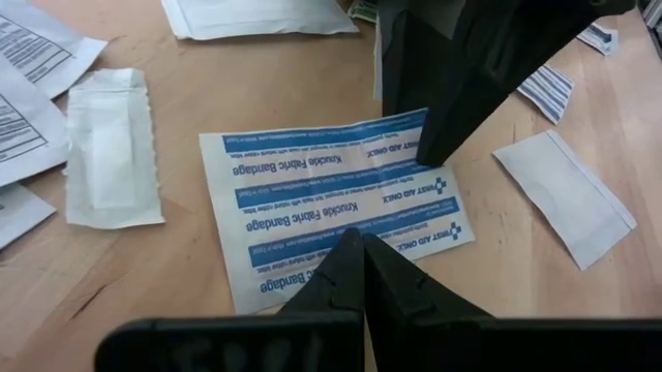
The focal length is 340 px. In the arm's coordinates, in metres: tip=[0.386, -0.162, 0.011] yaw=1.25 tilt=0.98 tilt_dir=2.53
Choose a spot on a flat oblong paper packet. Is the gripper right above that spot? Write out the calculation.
Flat oblong paper packet: pixel (331, 196)
Spot straight below the gripper: (362, 249)
Error right in the image ≈ -0.011 m
Error up in the image ≈ 0.018 m
Image right, in the arm's axes = (cos(yaw), sin(yaw)) = (cos(1.25), sin(1.25)) = (0.315, 0.949)
Image up, in the arm's axes = (-sin(yaw), cos(yaw)) = (-0.949, 0.315)
Move = error right × image right + error up × image up = -0.011 × (0.315, 0.949) + 0.018 × (-0.949, 0.315) = (-0.021, -0.005) m
Target = tip + move = (0.386, -0.162) + (-0.021, -0.005) = (0.365, -0.167) m
Distance to move = √((-0.021)² + (-0.005)²) = 0.022 m
Lined up (within 0.02 m)? 0.022 ≥ 0.02, so no
